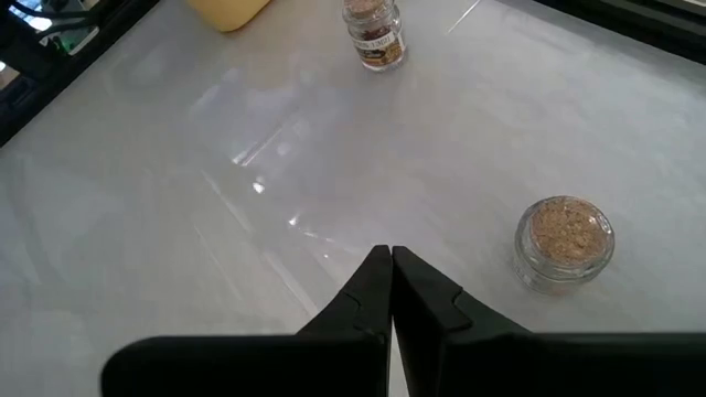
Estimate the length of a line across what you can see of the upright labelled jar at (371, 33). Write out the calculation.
True span ≈ 3.8 cm
Endpoints: (351, 37), (400, 29)
Span in pixels = √((400 − 351)² + (37 − 29)²) = 50 px
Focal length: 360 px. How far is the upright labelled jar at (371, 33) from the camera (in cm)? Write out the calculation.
Distance = focal length × true span / span in pixels = 360 × 3.8 / 50 = 27.4 cm
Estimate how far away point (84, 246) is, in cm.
34.1
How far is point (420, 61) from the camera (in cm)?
29.3
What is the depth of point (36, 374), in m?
0.299
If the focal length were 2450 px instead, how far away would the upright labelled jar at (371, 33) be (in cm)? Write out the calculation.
Distance = focal length × true span / span in pixels = 2450 × 3.8 / 50 = 186.2 cm
